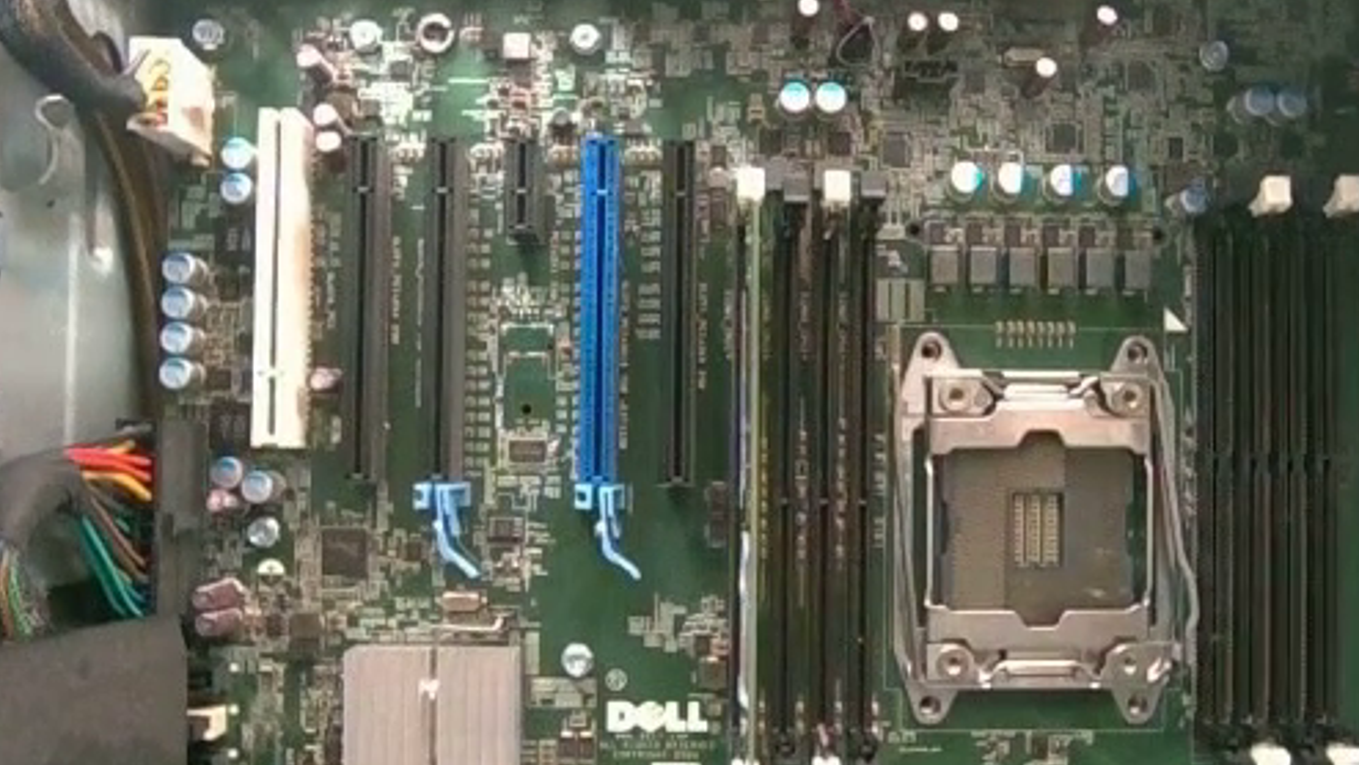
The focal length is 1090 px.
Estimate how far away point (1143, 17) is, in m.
0.299
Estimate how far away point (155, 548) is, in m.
0.265
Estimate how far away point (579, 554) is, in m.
0.291
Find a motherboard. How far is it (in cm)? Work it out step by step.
Location: (779, 416)
Edges: (211, 488), (1358, 477)
Size in the image = √((1358 - 211)² + (488 - 477)²) = 1147 px
Real size ≈ 31.0 cm
Depth = focal length × real size / size in the image = 1090 × 31.0 / 1147 = 29.5 cm
